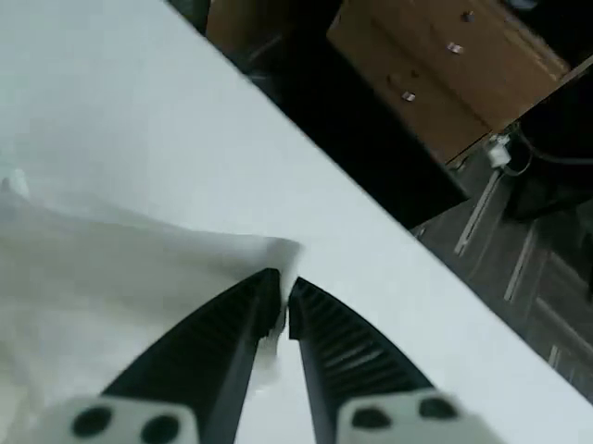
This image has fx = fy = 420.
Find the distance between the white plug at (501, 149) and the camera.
About 172.1 centimetres.
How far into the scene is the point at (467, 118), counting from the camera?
About 112.3 centimetres.
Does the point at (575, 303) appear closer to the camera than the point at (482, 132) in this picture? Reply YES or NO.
NO.
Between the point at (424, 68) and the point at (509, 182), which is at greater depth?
The point at (509, 182).
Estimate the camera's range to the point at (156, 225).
About 33.2 centimetres.
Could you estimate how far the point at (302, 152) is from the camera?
About 41.7 centimetres.
